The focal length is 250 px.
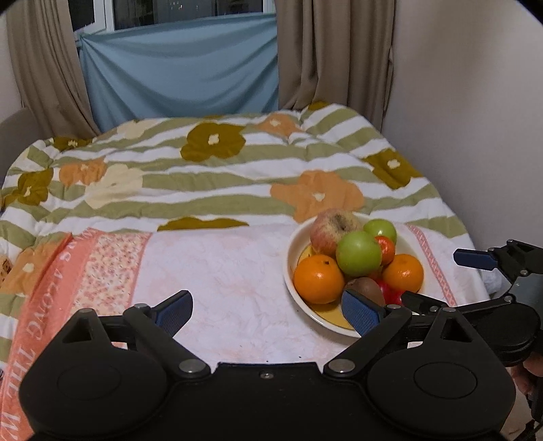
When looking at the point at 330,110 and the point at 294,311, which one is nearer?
the point at 294,311

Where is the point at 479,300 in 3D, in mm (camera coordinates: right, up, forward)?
(312, -94, 265)

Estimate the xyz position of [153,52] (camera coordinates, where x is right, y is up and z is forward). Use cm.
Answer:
(-63.2, 102.2, 102.4)

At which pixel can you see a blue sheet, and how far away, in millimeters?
(183, 68), 1136 millimeters

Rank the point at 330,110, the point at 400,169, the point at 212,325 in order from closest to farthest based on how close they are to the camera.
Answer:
1. the point at 212,325
2. the point at 400,169
3. the point at 330,110

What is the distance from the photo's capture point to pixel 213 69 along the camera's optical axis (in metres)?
1.173

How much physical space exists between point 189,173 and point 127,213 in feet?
0.812

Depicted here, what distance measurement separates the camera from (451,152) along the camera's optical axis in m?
0.823

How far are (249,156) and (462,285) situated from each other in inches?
28.82

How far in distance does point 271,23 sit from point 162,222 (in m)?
1.202

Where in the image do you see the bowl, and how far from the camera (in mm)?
(292, 251), 333 mm

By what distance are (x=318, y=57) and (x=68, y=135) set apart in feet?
4.777

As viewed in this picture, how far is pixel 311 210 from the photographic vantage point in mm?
701

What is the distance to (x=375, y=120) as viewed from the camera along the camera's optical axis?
1286mm

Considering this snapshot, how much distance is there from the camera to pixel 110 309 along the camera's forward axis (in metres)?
0.290

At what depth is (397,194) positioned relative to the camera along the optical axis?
2.441 ft

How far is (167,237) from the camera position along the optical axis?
15.16 inches

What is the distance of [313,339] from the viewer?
0.896 ft

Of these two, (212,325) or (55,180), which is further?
(55,180)

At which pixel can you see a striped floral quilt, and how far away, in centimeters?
[204,170], 82.0 centimeters

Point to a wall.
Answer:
(475, 136)
